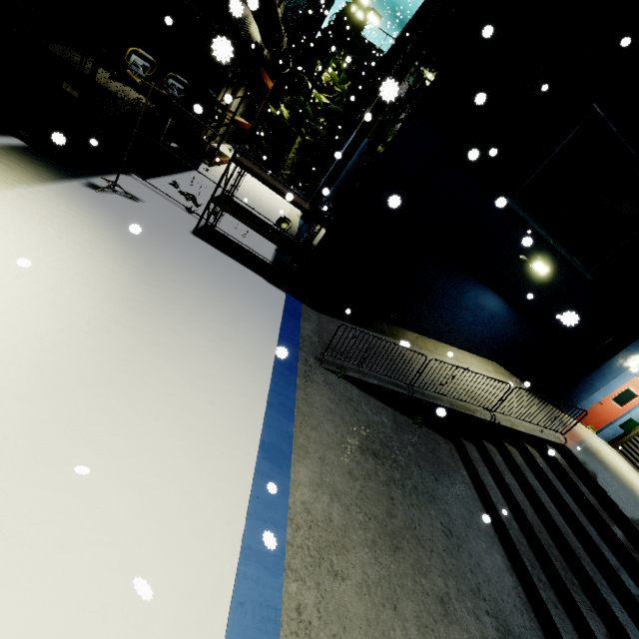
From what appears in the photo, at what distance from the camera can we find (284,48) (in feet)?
51.0

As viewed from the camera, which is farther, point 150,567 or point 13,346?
point 13,346

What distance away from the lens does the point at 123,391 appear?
11.8ft

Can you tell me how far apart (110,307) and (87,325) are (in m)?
0.53

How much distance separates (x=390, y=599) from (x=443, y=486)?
9.42 feet

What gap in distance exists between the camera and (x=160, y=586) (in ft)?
8.34

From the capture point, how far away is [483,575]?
488 centimetres

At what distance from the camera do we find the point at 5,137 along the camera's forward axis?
20.1ft

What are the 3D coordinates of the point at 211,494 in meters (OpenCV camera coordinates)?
(-1.13, 1.82, 3.32)

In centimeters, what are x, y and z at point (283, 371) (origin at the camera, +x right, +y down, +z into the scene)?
(-65, 94, 573)

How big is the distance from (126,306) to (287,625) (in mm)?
4273

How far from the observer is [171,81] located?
20.6ft

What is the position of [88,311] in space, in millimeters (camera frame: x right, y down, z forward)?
(-3015, -111, 4168)

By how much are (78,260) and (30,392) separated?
250 centimetres

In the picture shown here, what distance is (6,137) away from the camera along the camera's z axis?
6.14 meters

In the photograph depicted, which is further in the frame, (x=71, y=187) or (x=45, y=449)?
(x=71, y=187)

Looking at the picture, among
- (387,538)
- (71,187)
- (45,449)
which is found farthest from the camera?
(71,187)

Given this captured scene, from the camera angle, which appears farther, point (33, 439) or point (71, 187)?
point (71, 187)

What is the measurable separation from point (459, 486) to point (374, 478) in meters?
2.52

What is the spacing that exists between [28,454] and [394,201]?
390 centimetres

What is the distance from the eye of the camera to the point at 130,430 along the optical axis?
333 cm

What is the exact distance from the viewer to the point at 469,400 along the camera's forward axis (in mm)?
7461

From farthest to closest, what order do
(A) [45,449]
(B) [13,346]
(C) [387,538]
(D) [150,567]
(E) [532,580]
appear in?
1. (E) [532,580]
2. (C) [387,538]
3. (B) [13,346]
4. (A) [45,449]
5. (D) [150,567]
